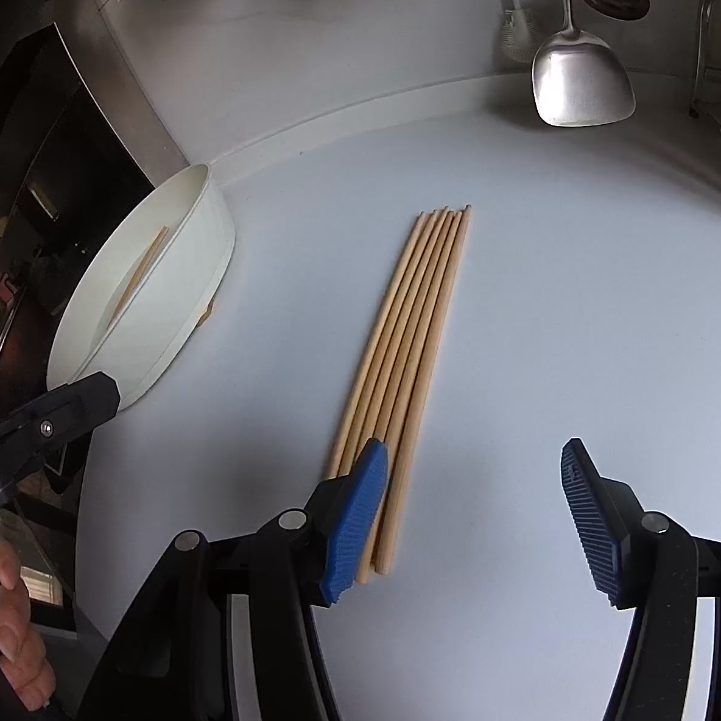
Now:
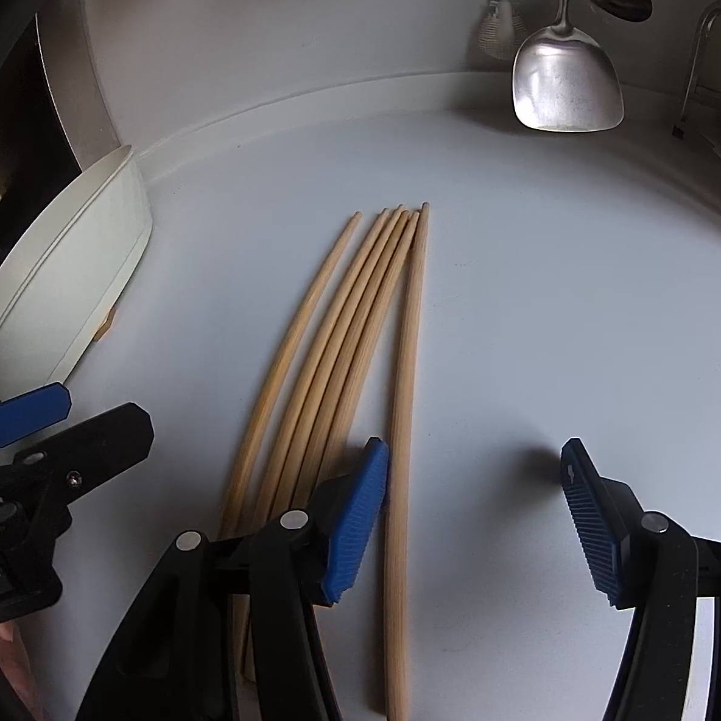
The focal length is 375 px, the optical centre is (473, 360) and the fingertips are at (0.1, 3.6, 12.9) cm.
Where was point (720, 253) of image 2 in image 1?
[718, 231]
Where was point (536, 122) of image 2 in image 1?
[556, 120]
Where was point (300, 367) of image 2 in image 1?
[370, 364]
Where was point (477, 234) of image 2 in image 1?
[508, 229]
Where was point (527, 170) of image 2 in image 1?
[550, 166]
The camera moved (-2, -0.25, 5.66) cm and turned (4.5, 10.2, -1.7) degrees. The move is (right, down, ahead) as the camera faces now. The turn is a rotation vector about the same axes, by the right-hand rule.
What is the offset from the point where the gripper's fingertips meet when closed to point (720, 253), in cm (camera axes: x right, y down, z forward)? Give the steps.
Same point in image 1: (718, 231)
Lens distortion: large, but it has little effect on this depth
Without the rotation = (718, 231) rotated by (-4.5, -10.2, 1.7) degrees = (631, 279)
Parallax in x = 631 - 720 = -89 px
Pixels from centre = 631 - 473 = 158 px
Depth = (focal length · move right - pixels from centre · move ahead) / parallax = (375 · (-2) - 158 · 5.66) / (-89) = (-750 - 894.28) / (-89) = -1644.28 / (-89) = 18.5 cm
Right of the camera ≈ 15.0 cm
Down from the camera ≈ -6.5 cm
From the fingertips = (right, down, depth) - fingertips = (15.0, -6.5, 18.5) - (0.1, 3.6, 12.9) = (14.9, -10.1, 5.6) cm
If I closed now, would that point be between the fingertips? no
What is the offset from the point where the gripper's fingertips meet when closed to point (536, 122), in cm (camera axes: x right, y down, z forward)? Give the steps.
Same point in image 1: (556, 120)
Lens distortion: too large to triangulate
Depth by eye ≈ 25.0 cm
Right of the camera ≈ 5.0 cm
Down from the camera ≈ -18.8 cm
From the fingertips = (right, down, depth) - fingertips = (5.0, -18.8, 25.0) - (0.1, 3.6, 12.9) = (4.9, -22.4, 12.1) cm
If I closed now, would that point be between the fingertips? no
